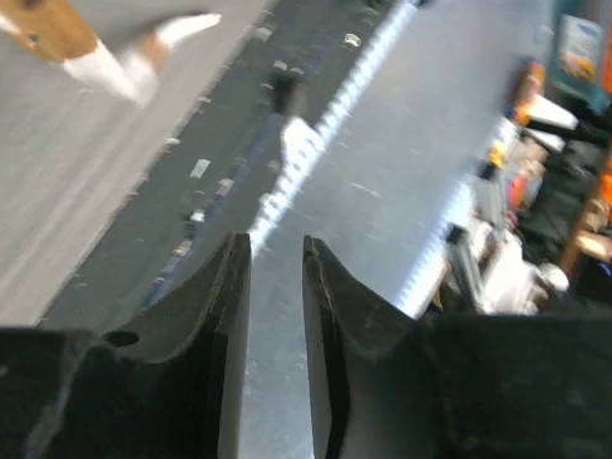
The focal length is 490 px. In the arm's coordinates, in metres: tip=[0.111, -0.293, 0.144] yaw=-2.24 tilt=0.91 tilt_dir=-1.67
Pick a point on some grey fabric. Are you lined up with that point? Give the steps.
Grey fabric: pixel (13, 161)
Going straight down, the gripper lands at: (67, 137)
Offset right in the image ≈ -0.025 m
Offset up in the image ≈ -0.005 m
Image right, in the arm's axes = (cos(yaw), sin(yaw)) = (cos(-2.24), sin(-2.24)) = (-0.620, -0.784)
Image up, in the arm's axes = (-sin(yaw), cos(yaw)) = (0.784, -0.620)
Move = offset right × image right + offset up × image up = -0.025 × (-0.620, -0.784) + (-0.005) × (0.784, -0.620) = (0.012, 0.023) m
New position = tip + move = (0.111, -0.293) + (0.012, 0.023) = (0.123, -0.270) m
Distance to move = √(0.012² + 0.023²) = 0.026 m
Lined up (within 0.02 m)? 0.026 ≥ 0.02, so no
